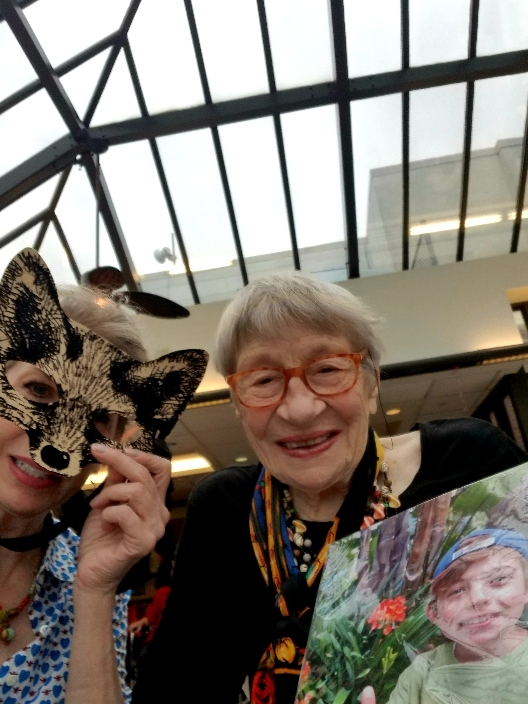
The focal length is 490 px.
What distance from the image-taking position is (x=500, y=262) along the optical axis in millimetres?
5992

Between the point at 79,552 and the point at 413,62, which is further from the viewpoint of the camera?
the point at 413,62

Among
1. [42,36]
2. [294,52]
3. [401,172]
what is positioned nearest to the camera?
[42,36]

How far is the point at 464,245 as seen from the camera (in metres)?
6.14

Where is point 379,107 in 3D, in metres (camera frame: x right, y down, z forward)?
(1.21, -2.57, 5.19)

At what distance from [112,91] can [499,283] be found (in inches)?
187

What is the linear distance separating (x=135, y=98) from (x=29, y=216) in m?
1.70

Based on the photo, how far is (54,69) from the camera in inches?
167

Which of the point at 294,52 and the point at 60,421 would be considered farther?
the point at 294,52

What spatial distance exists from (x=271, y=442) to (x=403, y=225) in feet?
18.3

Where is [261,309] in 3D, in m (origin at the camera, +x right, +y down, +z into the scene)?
(0.00, -0.08, 0.95)

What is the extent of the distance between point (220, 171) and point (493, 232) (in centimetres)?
339

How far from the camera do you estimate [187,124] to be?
502 centimetres

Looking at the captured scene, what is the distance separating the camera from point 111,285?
221cm

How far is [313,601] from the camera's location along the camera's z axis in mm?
816

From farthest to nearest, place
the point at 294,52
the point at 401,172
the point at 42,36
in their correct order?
1. the point at 401,172
2. the point at 294,52
3. the point at 42,36

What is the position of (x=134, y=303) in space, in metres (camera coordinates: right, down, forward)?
(-0.39, -0.15, 1.49)

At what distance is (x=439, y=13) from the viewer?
4.73m

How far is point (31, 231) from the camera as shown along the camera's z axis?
5547 millimetres

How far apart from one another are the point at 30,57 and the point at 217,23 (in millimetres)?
1744

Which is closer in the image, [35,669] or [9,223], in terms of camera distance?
[35,669]

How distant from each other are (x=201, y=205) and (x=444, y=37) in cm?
298

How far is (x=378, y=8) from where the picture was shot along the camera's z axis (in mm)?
4641
